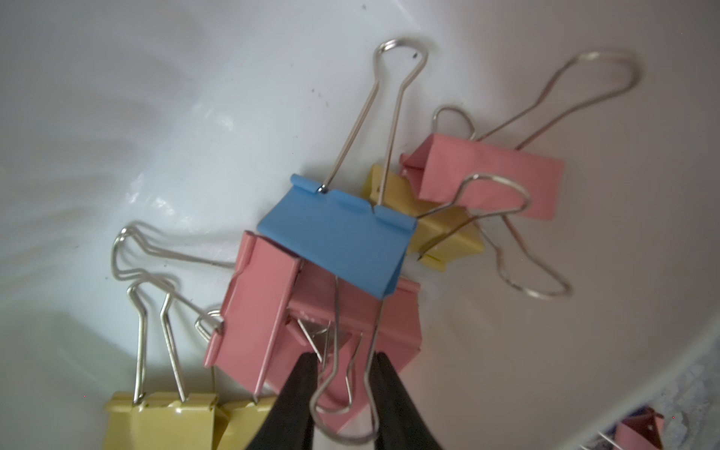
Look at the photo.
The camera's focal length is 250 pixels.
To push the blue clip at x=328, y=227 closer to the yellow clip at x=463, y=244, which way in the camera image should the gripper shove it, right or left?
right

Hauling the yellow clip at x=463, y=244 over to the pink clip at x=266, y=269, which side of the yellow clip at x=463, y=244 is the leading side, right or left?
left

